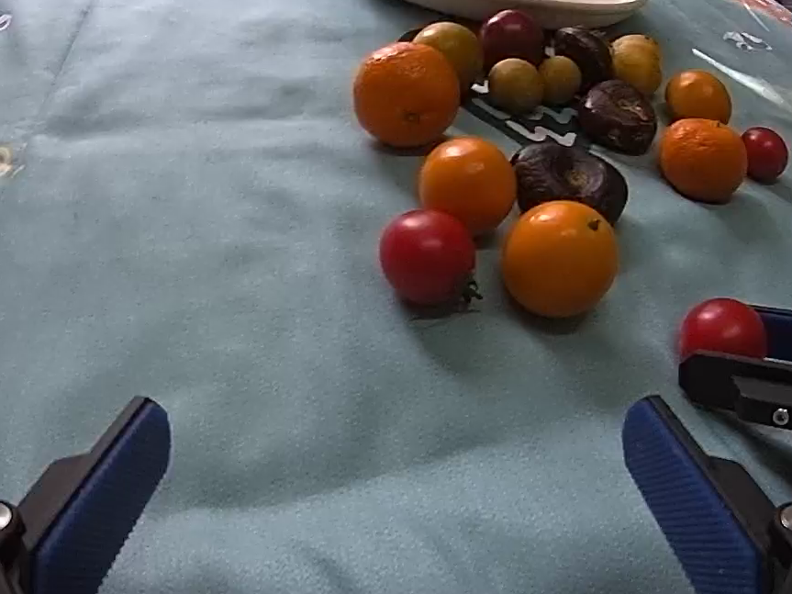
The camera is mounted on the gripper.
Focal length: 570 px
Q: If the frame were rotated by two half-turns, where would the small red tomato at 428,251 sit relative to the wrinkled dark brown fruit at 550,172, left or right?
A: Left.
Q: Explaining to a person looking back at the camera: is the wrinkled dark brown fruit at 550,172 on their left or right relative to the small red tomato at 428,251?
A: Left.
